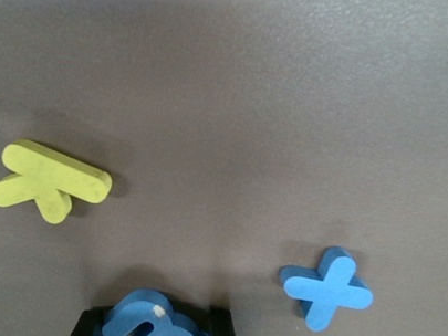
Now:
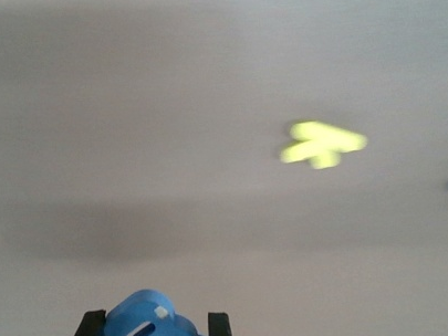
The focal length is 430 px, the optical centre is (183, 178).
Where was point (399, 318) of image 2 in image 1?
out of view
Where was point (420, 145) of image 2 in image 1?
[223, 208]
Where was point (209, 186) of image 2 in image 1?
out of view
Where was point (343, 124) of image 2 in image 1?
[92, 156]
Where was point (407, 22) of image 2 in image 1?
out of view
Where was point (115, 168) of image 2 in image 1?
out of view
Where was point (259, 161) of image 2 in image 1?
out of view
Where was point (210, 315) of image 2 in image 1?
on the gripper
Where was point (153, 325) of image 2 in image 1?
moved
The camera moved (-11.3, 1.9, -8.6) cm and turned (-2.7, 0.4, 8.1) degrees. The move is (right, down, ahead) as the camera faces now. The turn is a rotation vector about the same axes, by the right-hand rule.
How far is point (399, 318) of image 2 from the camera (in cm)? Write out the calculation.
Same point in image 1: out of view, so can't triangulate
Depth ~ 27.0 cm
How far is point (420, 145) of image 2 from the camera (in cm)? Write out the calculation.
Same point in image 1: (223, 208)
Lens distortion: small
With the camera's turn undone = (223, 208) rotated by (2.7, -0.4, -8.1) degrees = (222, 182)
Disparity in x = 222 - 420 = -198 px
Pixels from centre = 222 - 183 = 39 px
Depth = (focal length * move right - pixels from centre * move ahead) / disparity = (430 * (-11.3) - 39 * (-8.6)) / (-198) = (-4859 - (-335.4)) / (-198) = -4523.6 / (-198) = 22.8 cm
